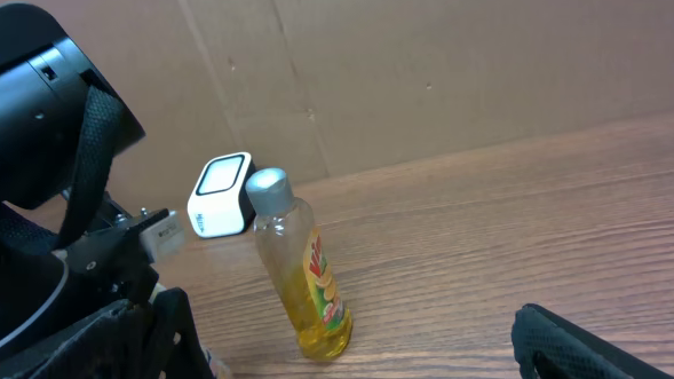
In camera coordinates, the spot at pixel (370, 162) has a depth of 63.6 cm.
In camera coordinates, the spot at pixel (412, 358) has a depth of 29.2 cm.
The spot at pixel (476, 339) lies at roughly 29.2 cm from the camera.
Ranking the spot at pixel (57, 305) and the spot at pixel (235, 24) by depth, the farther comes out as the spot at pixel (235, 24).
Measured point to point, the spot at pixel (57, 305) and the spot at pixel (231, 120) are 50.5 cm apart.
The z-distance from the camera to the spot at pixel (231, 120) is 64.1 cm.
